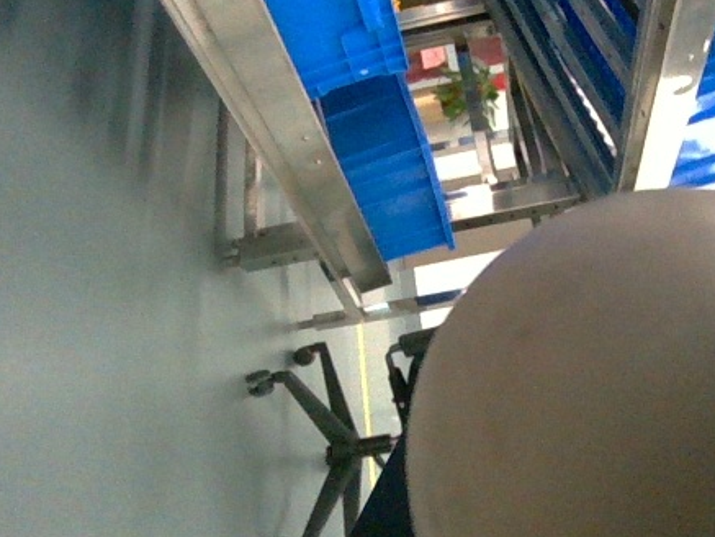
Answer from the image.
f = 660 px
Straight-line distance, the surface at x=611, y=503 to the surface at x=684, y=485? 0.8 cm.
Estimate the camera's range to the surface at x=220, y=59. 80.8 cm.
In this picture, how far from the camera is the surface at x=684, y=485? 6.6 cm.
I'm wondering how far the surface at x=573, y=131 is from the surface at x=457, y=469. 136.7 cm.
